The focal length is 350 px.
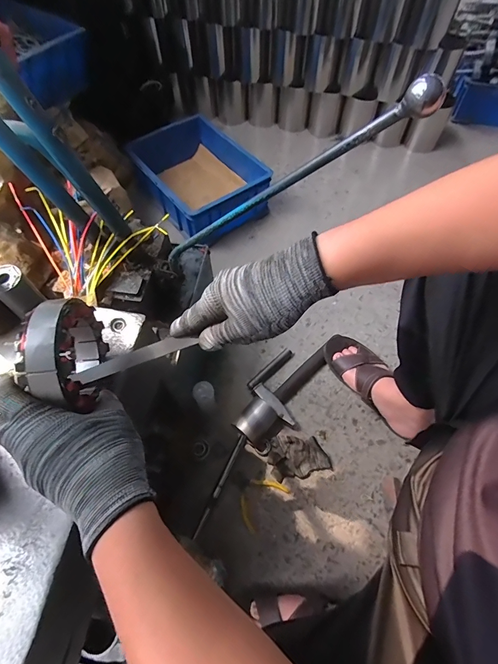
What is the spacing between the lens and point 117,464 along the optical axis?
0.940ft

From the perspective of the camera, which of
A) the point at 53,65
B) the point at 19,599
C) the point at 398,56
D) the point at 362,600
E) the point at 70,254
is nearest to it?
the point at 19,599

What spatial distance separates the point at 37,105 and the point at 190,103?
3.864 ft

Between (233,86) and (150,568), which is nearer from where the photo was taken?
(150,568)

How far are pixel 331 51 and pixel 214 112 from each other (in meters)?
0.478

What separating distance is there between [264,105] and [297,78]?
0.157 meters

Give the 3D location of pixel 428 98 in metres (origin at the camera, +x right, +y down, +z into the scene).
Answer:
(0.138, -0.180, 0.272)

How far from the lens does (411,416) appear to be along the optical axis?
0.720 m

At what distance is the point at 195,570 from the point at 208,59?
1.491m

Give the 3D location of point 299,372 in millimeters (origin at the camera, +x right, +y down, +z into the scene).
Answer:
(127, 101, 886)

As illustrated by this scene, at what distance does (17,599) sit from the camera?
0.311 metres

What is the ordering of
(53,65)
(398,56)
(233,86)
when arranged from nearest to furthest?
(53,65) → (398,56) → (233,86)

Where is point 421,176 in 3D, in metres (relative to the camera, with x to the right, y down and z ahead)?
(0.619, -0.556, 1.266)

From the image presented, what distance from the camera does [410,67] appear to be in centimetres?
110.2

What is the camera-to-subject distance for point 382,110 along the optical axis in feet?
4.076

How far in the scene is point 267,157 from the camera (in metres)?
1.355

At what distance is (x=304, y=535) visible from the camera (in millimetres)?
710

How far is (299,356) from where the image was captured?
90.1 cm

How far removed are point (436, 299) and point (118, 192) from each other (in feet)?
2.878

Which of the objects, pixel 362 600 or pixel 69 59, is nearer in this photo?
pixel 362 600

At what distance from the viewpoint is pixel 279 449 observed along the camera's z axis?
0.776 m

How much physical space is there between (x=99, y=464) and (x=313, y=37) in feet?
4.408

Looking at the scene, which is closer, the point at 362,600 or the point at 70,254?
the point at 362,600
